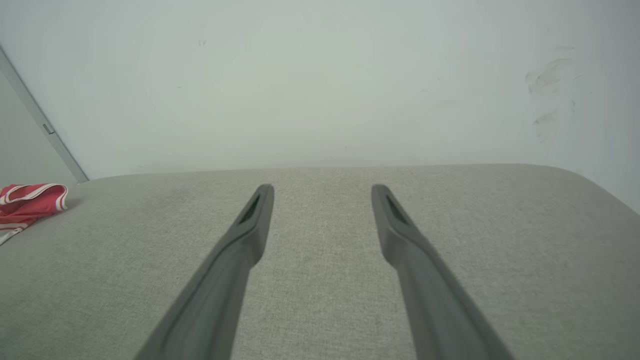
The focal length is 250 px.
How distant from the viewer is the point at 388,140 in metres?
0.590

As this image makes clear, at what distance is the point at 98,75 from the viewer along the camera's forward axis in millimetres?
641

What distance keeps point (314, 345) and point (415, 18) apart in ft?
1.809

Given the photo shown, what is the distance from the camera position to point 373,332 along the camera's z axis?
7.94 inches

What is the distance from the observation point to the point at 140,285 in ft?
0.883

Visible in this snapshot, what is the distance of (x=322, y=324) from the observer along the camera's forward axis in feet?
0.692

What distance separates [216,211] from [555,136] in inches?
27.86

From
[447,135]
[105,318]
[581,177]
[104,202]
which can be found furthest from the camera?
[447,135]

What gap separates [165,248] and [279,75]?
42.2 centimetres

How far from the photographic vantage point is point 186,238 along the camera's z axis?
32.6cm

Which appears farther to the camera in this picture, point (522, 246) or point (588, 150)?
point (588, 150)

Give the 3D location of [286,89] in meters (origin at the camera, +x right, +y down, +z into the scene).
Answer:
(-0.075, -0.206, 0.571)

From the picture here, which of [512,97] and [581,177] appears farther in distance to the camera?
[512,97]

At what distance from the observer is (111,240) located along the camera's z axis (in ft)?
1.130

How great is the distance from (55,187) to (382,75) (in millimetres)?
689

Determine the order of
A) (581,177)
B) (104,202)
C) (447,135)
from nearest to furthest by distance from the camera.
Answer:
1. (581,177)
2. (104,202)
3. (447,135)

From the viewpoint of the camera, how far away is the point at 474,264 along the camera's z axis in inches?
9.59

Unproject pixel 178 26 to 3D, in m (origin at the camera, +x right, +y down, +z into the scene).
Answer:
(-0.320, -0.344, 0.544)

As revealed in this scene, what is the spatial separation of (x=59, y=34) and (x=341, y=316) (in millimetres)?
953

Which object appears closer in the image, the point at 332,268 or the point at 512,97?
the point at 332,268

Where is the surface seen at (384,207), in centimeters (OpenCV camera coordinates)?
(2.4, 1.1, 9.0)

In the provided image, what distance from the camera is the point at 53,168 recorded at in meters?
0.772

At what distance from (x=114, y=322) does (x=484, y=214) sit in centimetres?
43.3
